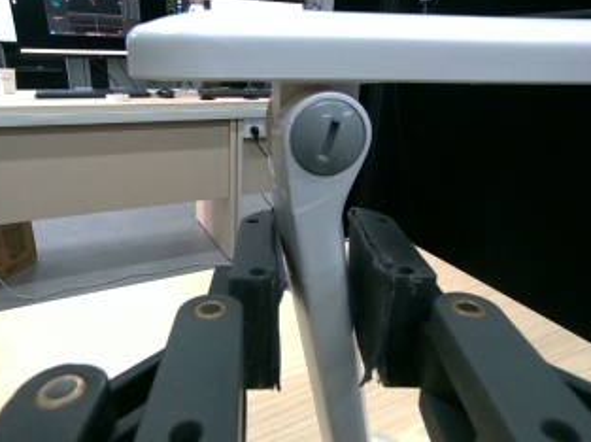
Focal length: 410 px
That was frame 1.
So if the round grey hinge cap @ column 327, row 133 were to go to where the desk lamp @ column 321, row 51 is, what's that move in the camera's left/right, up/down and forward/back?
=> left 0.1 inches, then up 0.4 inches, then back 0.5 inches
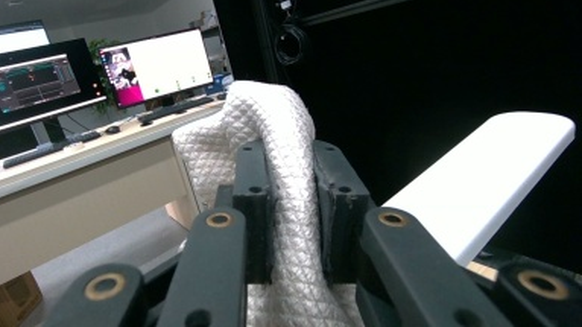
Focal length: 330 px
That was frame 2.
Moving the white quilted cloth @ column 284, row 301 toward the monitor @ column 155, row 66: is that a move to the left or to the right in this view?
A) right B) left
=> B
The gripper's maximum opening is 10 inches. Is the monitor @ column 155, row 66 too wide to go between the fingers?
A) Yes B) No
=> A
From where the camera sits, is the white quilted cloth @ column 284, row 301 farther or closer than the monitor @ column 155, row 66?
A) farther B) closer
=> B
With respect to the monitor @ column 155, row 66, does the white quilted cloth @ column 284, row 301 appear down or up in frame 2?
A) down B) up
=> A
